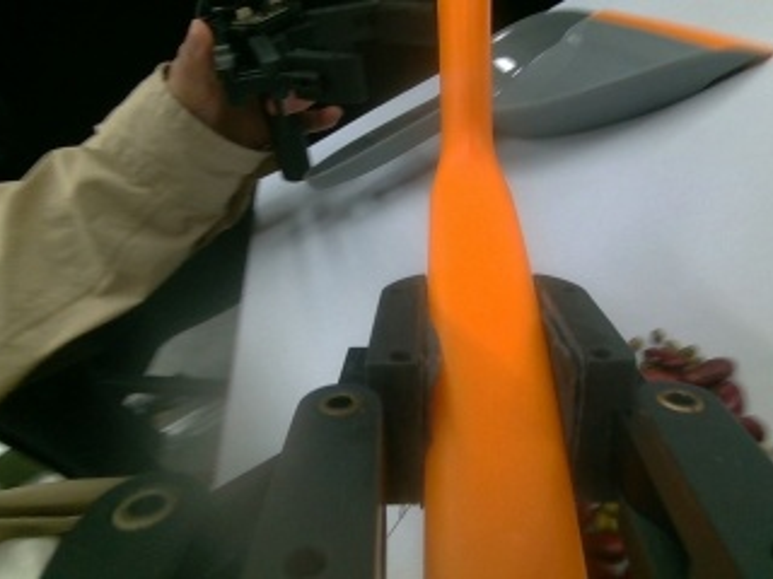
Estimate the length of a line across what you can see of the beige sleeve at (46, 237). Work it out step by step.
Actual size ≈ 11.6 cm
Edges: (7, 184), (107, 320)
Apparent size = √((107 − 7)² + (320 − 184)²) = 169 px
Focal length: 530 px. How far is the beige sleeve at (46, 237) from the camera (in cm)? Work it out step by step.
Depth = focal length × actual size ÷ apparent size = 530 × 11.6 ÷ 169 = 36.4 cm
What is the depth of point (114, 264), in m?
0.355
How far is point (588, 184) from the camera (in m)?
0.256
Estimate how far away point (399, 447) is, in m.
0.080
